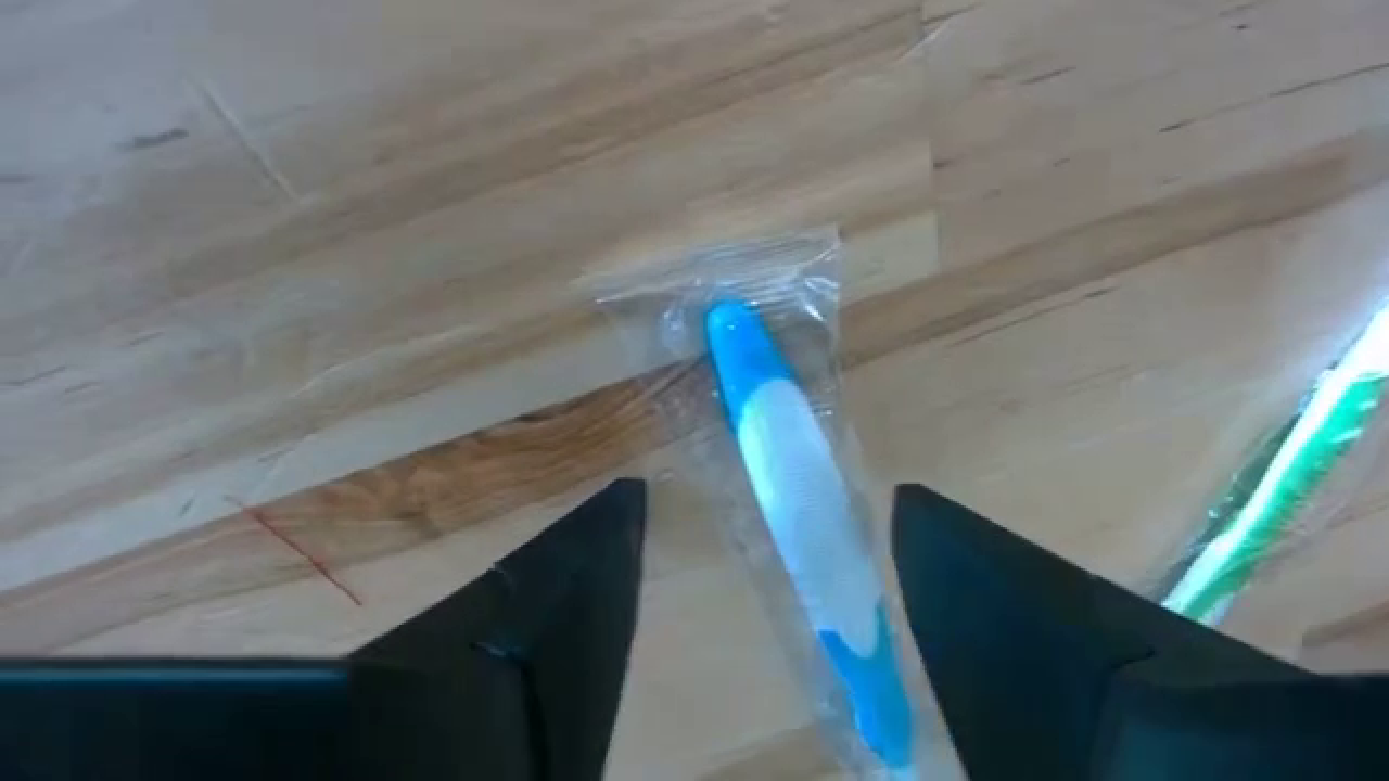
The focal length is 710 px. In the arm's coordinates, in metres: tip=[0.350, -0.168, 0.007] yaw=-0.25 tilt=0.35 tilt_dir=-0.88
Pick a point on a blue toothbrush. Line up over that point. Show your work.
Blue toothbrush: pixel (786, 489)
Spot straight below the gripper: (763, 519)
Offset right in the picture ≈ -0.001 m
Offset up in the picture ≈ 0.012 m
Picture right, in the arm's axes = (cos(yaw), sin(yaw)) = (cos(-0.25), sin(-0.25)) = (0.969, -0.247)
Picture up, in the arm's axes = (-sin(yaw), cos(yaw)) = (0.247, 0.969)
Move = offset right × picture right + offset up × picture up = -0.001 × (0.969, -0.247) + 0.012 × (0.247, 0.969) = (0.002, 0.012) m
Goal = tip + move = (0.350, -0.168) + (0.002, 0.012) = (0.352, -0.156) m
Distance to move = √(0.002² + 0.012²) = 0.012 m
Lined up before moving (within 0.02 m)? 0.012 < 0.02, so yes
